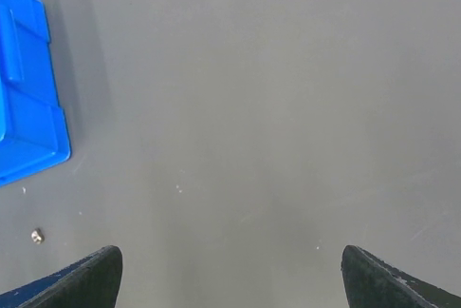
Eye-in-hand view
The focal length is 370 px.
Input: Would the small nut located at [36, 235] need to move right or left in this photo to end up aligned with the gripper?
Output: Right.
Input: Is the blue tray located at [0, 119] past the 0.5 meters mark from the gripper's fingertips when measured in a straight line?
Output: No.
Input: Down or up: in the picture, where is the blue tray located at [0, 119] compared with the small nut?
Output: Up.
